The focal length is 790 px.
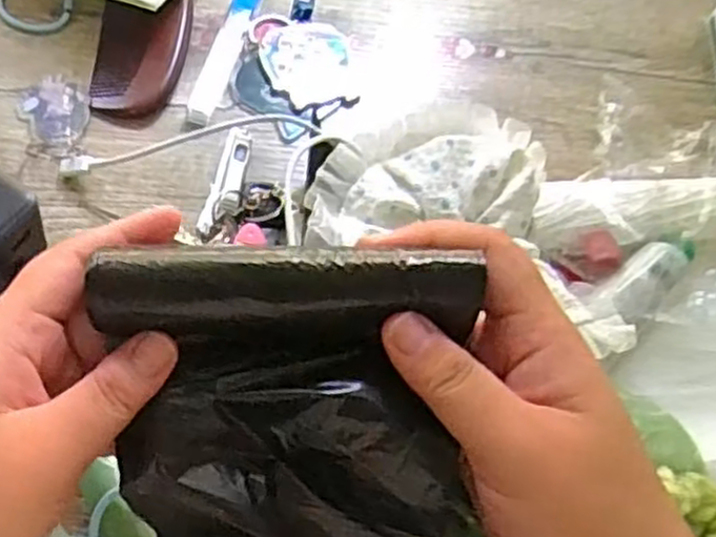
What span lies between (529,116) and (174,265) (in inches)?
11.73

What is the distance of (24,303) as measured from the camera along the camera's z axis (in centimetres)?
24.1

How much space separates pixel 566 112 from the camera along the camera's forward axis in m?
0.496

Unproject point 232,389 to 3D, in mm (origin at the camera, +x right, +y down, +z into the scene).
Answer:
(-43, 41, 261)

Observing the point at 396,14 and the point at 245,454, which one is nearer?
the point at 245,454

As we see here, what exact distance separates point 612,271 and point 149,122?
24.9cm

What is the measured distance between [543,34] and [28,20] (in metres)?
0.312

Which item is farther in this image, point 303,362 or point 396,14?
point 396,14

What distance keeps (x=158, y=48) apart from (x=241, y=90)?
0.055 metres

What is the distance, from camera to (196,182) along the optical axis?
16.59 inches

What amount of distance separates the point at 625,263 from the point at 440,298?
0.180m

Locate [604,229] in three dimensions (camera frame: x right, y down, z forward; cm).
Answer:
(11.3, -1.7, 41.9)

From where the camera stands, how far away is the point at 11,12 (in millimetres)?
452

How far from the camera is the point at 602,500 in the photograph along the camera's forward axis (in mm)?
255

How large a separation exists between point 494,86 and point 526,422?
28.3 cm

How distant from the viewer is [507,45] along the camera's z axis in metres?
0.520

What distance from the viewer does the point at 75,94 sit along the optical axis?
42.8 cm

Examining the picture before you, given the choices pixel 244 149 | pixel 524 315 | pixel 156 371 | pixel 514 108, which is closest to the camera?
pixel 156 371

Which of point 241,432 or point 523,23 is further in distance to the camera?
point 523,23

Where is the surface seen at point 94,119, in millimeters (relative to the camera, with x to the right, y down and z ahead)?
(-147, -83, 423)

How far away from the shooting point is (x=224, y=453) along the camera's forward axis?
0.262 meters

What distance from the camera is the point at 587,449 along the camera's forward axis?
257mm

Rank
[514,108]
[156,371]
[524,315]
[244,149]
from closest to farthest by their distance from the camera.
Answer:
[156,371]
[524,315]
[244,149]
[514,108]
